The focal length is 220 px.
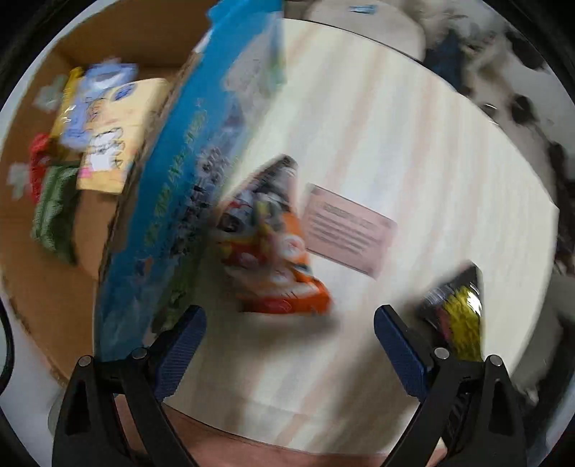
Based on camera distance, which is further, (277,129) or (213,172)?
(277,129)

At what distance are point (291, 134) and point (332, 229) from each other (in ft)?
0.27

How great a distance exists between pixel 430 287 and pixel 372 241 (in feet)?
0.24

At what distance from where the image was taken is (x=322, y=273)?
0.16 meters

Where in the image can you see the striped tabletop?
(413,144)

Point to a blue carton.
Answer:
(187,172)

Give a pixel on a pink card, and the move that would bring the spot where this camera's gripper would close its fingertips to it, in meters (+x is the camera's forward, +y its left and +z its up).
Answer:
[350, 232], offset (0.030, -0.047, 0.043)

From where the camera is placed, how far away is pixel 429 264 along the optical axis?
161mm

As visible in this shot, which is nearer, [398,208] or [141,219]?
[141,219]

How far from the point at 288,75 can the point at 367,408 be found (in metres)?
0.33

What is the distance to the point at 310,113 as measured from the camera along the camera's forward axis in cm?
15.7

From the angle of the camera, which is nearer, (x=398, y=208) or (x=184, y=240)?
(x=184, y=240)

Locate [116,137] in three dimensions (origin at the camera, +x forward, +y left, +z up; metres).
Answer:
(0.104, 0.119, 0.073)

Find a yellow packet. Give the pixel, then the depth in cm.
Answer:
(115, 144), 10.4 cm

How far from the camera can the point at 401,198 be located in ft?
0.52

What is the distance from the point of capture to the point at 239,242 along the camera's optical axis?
0.12 m

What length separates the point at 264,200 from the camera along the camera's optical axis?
116 millimetres

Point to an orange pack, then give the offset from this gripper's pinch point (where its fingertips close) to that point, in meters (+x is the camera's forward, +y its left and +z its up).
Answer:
(277, 259), offset (-0.013, 0.006, 0.026)

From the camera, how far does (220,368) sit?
16.7cm

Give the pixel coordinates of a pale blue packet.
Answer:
(95, 97)

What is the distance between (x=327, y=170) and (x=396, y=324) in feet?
0.39

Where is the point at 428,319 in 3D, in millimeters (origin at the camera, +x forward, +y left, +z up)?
(153, -120, -65)

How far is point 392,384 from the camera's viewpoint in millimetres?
167
